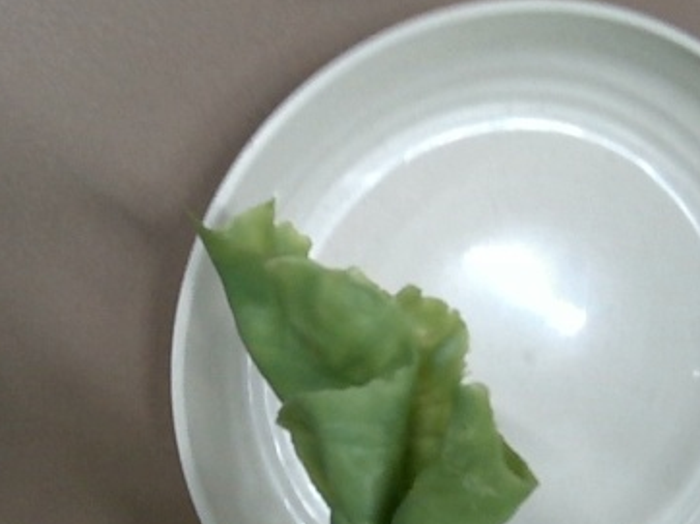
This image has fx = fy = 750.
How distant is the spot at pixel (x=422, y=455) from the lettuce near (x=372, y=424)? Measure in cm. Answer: About 1.0 centimetres.
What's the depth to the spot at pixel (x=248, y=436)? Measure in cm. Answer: About 19.9 centimetres.
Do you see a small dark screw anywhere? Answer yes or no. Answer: No.
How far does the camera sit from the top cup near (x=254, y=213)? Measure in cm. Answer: Can't see any top cup.
